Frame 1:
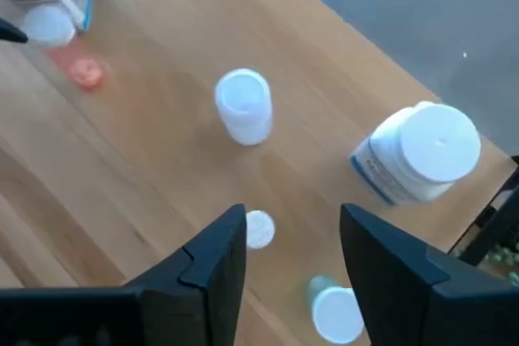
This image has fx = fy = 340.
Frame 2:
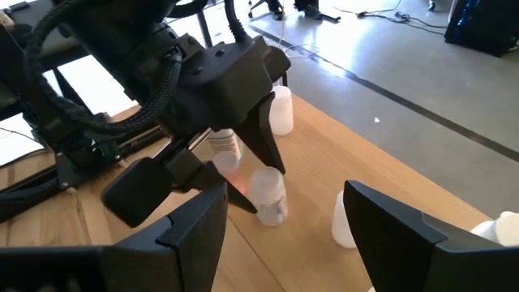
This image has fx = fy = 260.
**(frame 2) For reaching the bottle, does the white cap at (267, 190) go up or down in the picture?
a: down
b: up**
b

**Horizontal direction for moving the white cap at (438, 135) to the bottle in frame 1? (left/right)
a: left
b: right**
a

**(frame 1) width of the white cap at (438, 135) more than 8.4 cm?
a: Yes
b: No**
b

